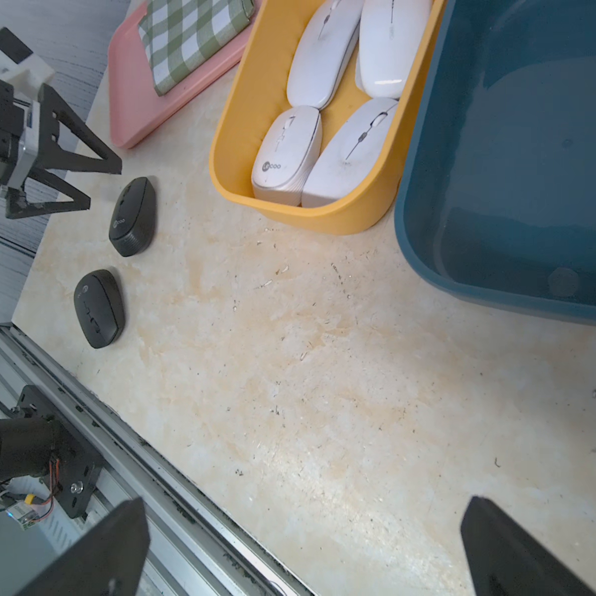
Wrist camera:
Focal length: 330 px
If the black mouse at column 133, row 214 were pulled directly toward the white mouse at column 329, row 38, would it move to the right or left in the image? right
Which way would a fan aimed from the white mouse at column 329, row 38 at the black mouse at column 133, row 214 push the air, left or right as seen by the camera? left
